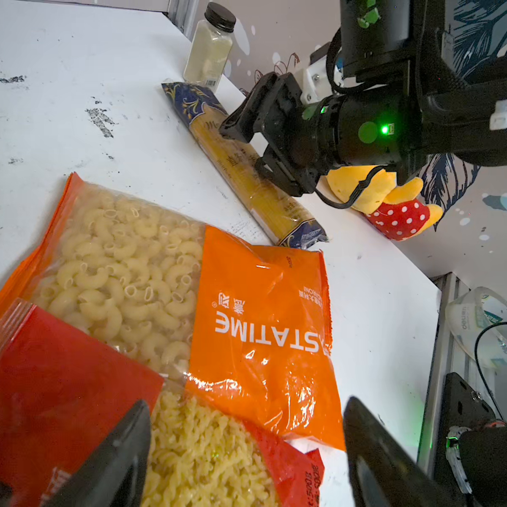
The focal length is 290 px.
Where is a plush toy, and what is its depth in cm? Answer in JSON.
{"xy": [400, 217], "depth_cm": 44.5}
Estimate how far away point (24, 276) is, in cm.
20.0
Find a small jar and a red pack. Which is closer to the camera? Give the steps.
Small jar: at (211, 44), depth ≈ 39.6 cm
Red pack: at (59, 389), depth ≈ 15.6 cm
Comparison: 15.6 < 39.6
Closer to the camera: red pack
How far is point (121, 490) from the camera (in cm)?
7.7
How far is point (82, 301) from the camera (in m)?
0.188
